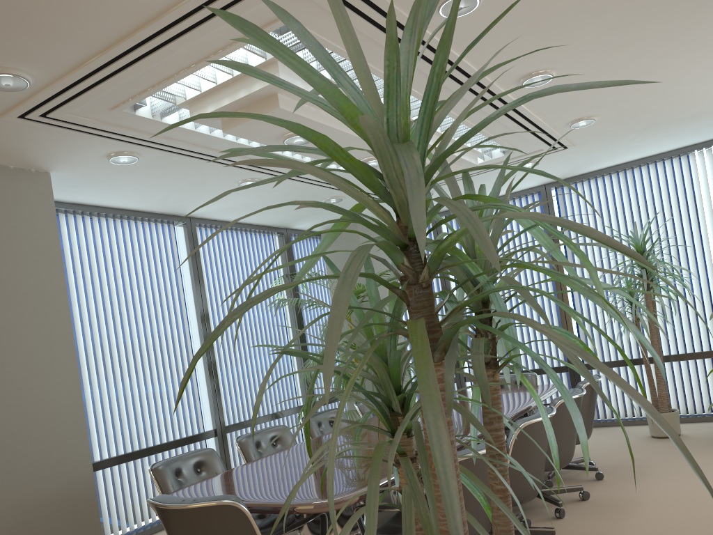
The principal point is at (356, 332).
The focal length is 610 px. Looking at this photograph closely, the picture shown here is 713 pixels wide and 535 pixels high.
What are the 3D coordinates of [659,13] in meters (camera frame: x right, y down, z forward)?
(1.71, -1.81, 3.47)

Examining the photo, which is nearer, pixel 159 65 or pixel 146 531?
pixel 159 65

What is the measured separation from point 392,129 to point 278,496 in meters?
2.51

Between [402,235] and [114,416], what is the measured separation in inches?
206

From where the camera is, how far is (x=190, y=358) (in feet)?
21.0

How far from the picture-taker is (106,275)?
575cm

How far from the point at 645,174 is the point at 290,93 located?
16.8 feet

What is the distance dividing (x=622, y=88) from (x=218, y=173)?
325 cm

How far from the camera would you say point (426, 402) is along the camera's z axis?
735 millimetres

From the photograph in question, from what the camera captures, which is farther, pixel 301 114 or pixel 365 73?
pixel 301 114

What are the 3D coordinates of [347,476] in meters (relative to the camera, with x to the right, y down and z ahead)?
(-0.05, 0.77, 3.31)

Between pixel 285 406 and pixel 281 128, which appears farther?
pixel 285 406

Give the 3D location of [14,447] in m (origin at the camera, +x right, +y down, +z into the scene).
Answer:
(-2.27, 0.76, 4.06)

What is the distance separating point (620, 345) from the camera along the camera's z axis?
734 centimetres

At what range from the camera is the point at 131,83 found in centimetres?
335

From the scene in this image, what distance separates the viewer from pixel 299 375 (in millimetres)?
7849

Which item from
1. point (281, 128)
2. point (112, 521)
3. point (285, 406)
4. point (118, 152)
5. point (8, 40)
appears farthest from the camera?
point (285, 406)

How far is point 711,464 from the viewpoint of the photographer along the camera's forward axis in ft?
16.8

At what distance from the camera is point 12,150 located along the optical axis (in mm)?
4022

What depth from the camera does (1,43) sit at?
2.79 metres

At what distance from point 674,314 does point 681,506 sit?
11.2 ft

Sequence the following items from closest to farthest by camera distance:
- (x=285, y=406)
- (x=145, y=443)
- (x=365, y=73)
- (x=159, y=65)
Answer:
(x=365, y=73) < (x=159, y=65) < (x=145, y=443) < (x=285, y=406)

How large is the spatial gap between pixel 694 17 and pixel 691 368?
4443 mm
